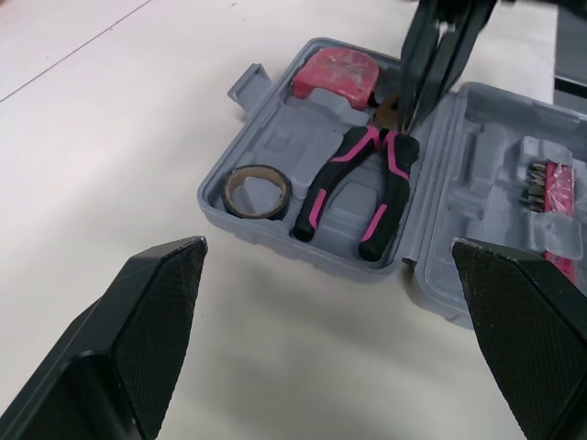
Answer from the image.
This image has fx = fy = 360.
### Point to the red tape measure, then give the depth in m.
[334, 71], 0.283 m

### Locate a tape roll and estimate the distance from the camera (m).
[258, 190], 0.224 m

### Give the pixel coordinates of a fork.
Not visible

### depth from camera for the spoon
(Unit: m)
Not visible

